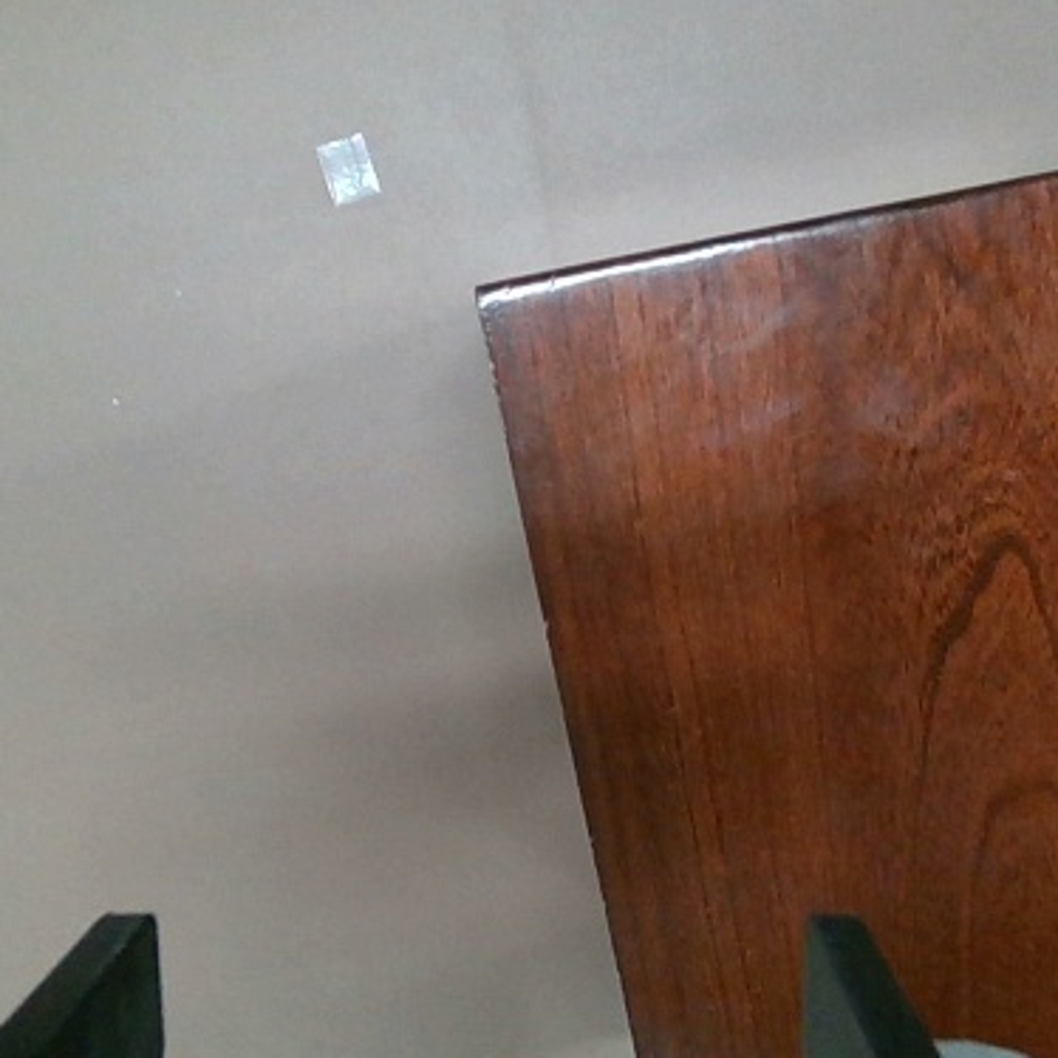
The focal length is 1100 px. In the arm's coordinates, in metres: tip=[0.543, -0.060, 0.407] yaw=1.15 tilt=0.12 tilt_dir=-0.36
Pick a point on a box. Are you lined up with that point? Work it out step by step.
Box: at (940, 654)
Spot straight below the gripper: (526, 481)
Error right in the image ~ 0.144 m
Error up in the image ~ -0.028 m
Image right, in the arm's axes = (cos(yaw), sin(yaw)) = (cos(1.15), sin(1.15)) = (0.408, 0.913)
Image up, in the arm's axes = (-sin(yaw), cos(yaw)) = (-0.913, 0.408)
Move = error right * image right + error up * image up = 0.144 * (0.408, 0.913) + (-0.028) * (-0.913, 0.408) = (0.084, 0.120) m
Target = tip + move = (0.543, -0.060) + (0.084, 0.120) = (0.627, 0.060) m
Length of the move = sqrt(0.084**2 + 0.120**2) = 0.146 m
Lined up (within 0.02 m)? 0.146 >= 0.02, so no
